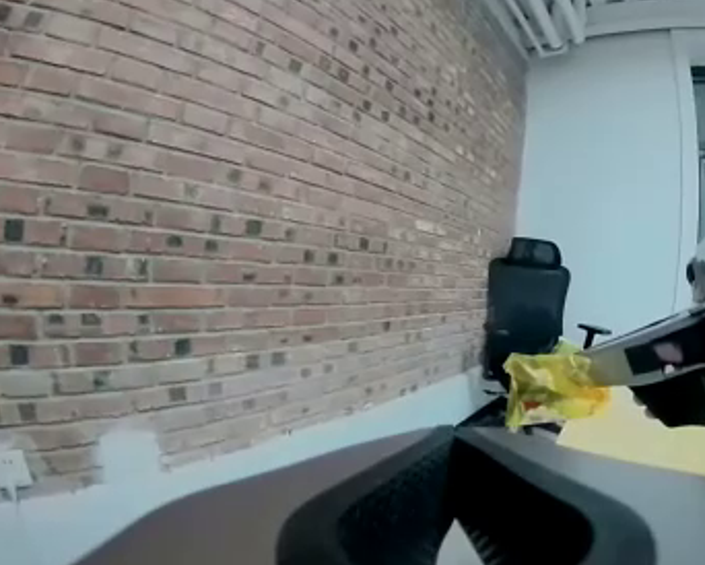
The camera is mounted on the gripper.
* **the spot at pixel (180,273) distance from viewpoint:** 28.9 inches.
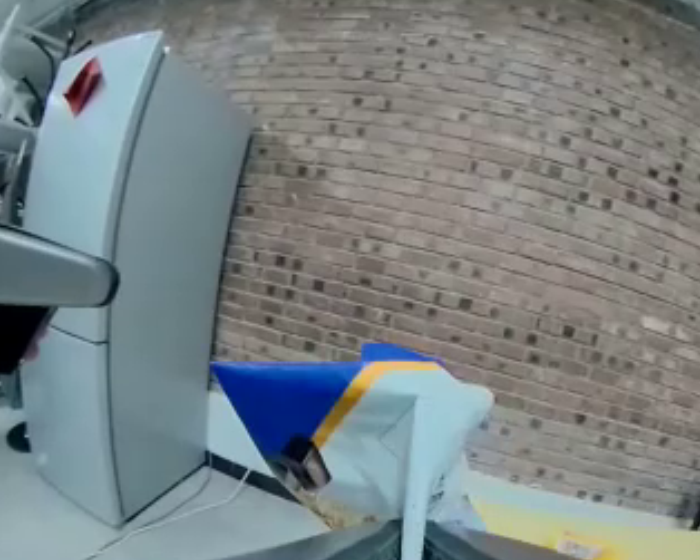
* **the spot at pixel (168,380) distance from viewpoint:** 45.3 inches.
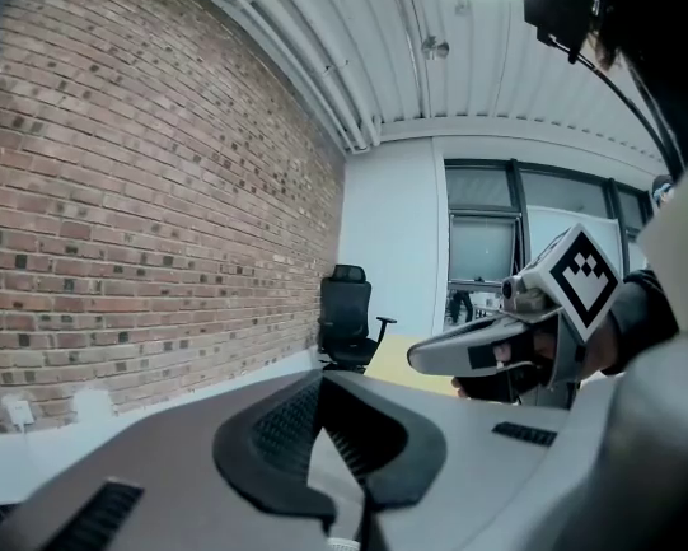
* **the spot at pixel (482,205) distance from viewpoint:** 78.4 inches.
